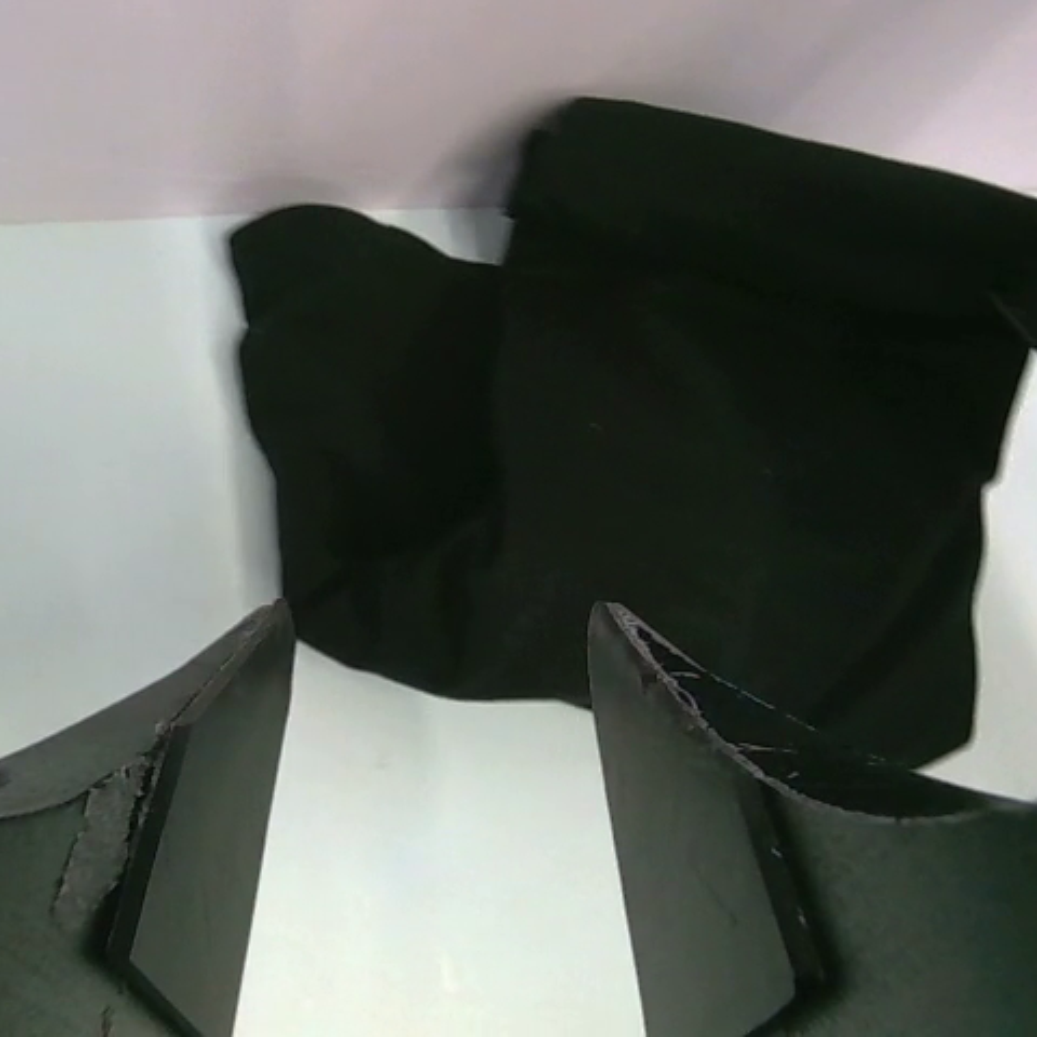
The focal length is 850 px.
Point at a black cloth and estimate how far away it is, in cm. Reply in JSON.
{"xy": [716, 405], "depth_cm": 24.5}
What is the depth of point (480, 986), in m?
0.235
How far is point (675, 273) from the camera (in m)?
0.273
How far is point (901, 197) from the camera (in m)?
0.250
